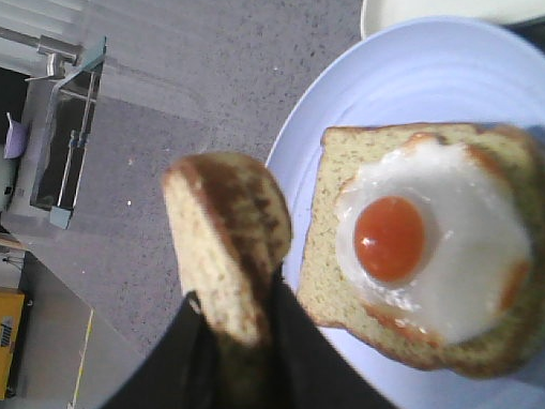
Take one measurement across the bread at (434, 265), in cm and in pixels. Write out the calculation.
True size ≈ 10.6 cm
Opposite edges: (418, 367), (457, 123)
Size in pixels = √((457 − 418)² + (367 − 123)²) = 247 px
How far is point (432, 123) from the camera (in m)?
0.24
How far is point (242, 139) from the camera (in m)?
0.45
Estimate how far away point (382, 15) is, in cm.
31.1
